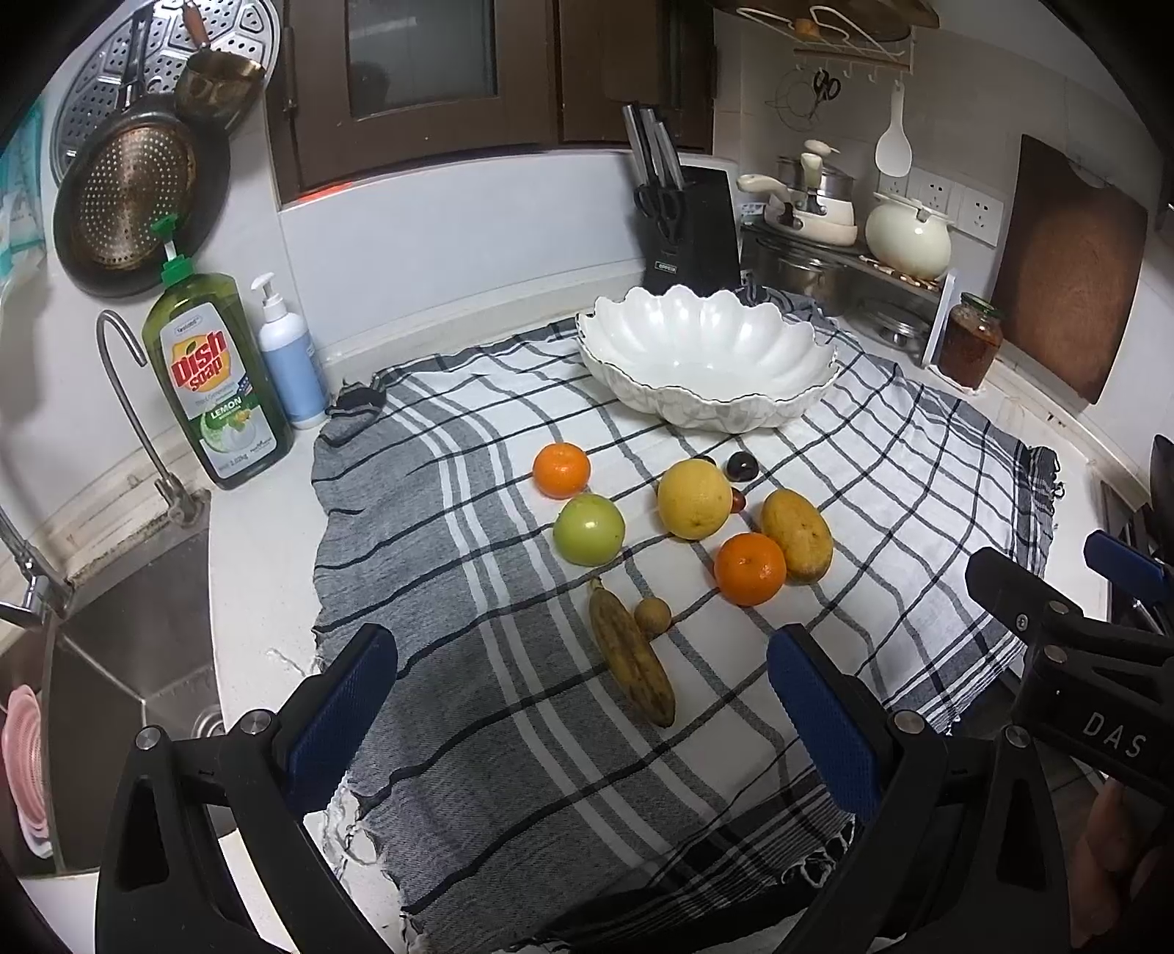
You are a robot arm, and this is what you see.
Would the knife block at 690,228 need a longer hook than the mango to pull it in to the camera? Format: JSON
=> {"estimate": "yes"}
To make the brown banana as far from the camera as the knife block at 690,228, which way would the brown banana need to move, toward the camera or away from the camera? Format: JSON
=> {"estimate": "away from the camera"}
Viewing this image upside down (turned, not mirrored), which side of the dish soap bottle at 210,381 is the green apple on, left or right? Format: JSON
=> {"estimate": "left"}
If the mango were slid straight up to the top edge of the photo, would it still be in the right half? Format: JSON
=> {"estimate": "yes"}
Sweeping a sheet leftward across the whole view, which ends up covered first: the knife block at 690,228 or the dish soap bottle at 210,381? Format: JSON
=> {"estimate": "the knife block"}
